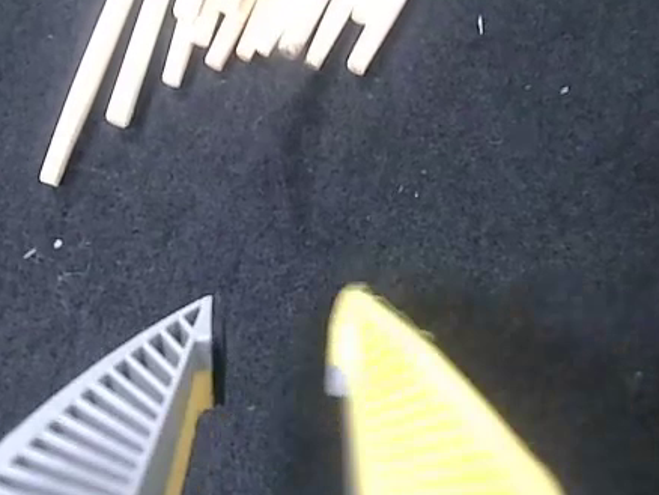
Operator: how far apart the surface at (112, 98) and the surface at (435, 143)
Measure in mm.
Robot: 77 millimetres
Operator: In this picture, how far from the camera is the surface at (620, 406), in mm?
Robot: 144 millimetres
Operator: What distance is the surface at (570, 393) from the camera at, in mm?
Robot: 145 millimetres
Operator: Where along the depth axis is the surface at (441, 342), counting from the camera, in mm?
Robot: 148 millimetres
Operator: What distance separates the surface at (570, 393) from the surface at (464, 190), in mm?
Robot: 46 millimetres
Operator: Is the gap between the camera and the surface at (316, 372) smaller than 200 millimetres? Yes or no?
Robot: yes
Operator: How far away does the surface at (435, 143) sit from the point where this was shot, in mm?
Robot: 156 millimetres
